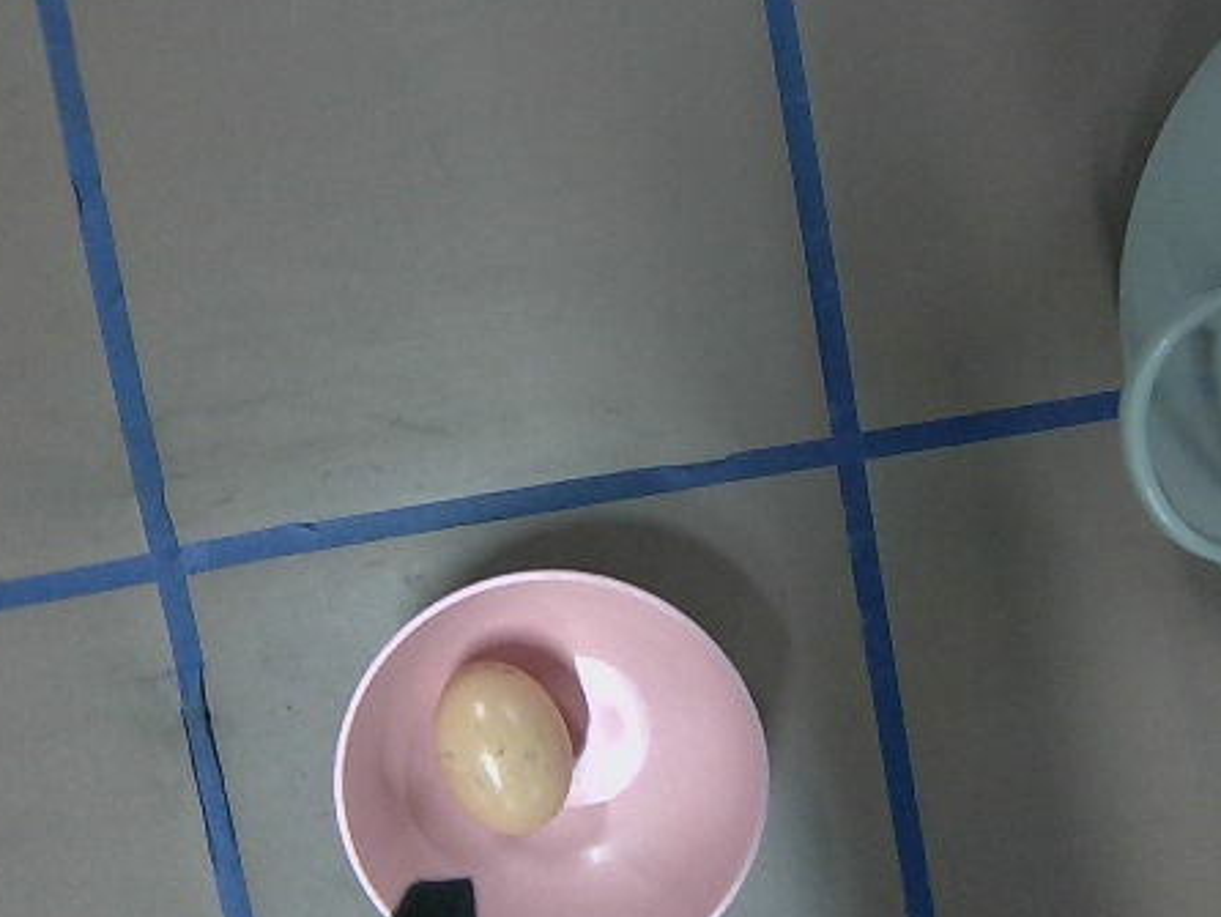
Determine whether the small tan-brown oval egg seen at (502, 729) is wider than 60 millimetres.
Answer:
No
